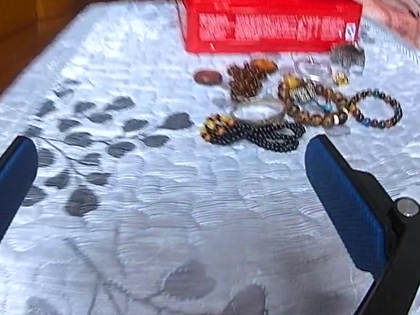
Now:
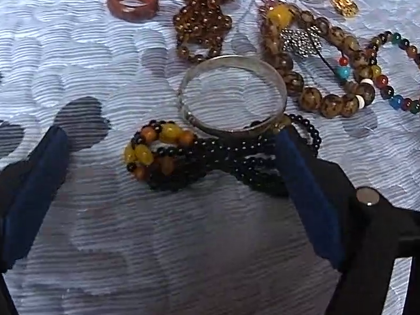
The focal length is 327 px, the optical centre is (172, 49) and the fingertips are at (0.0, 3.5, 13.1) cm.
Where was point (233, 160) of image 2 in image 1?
[254, 135]
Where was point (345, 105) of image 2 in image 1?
[324, 119]
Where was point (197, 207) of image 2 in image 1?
[234, 153]
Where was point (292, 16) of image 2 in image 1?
[299, 83]
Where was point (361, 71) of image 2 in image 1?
[341, 107]
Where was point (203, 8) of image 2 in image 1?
[246, 79]
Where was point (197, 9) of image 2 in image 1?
[243, 81]
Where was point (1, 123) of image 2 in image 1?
[135, 119]
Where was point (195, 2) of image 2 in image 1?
[242, 77]
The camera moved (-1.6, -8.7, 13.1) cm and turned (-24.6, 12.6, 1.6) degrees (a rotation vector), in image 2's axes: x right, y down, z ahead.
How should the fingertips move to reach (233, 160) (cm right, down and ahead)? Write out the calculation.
Match in image 1: (254, 135)
Lens distortion: small
Without the rotation = (254, 135) rotated by (24.6, -12.6, -1.6) degrees = (179, -10)
Parallax in y = -10 - 160 = -170 px
Pixels from centre = -10 - 49 = -59 px
Depth = (focal length * move down - pixels from centre * move ahead) / parallax = (327 * (-8.7) - (-59) * 13.1) / (-170) = (-2844.9 - (-772.9)) / (-170) = -2072 / (-170) = 12.2 cm
Right of the camera ~ 2.4 cm
Down from the camera ~ 4.4 cm
From the fingertips = (right, down, depth) - fingertips = (2.4, 4.4, 12.2) - (0.0, 3.5, 13.1) = (2.4, 0.9, -0.9) cm
Between the fingers? maybe
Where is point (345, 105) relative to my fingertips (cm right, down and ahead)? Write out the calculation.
Match in image 1: (324, 119)
Lens distortion: large, but it has little effect on this depth
Without the rotation = (324, 119) rotated by (24.6, -12.6, -1.6) degrees = (243, -27)
Parallax in y = -27 - 105 = -132 px
Pixels from centre = -27 - 49 = -76 px
Depth = (focal length * move down - pixels from centre * move ahead) / parallax = (327 * (-8.7) - (-76) * 13.1) / (-132) = (-2844.9 - (-995.6)) / (-132) = -1849.3 / (-132) = 14.0 cm
Right of the camera ~ 8.3 cm
Down from the camera ~ 2.7 cm
From the fingertips = (right, down, depth) - fingertips = (8.3, 2.7, 14.0) - (0.0, 3.5, 13.1) = (8.3, -0.8, 0.9) cm
Between the fingers? no
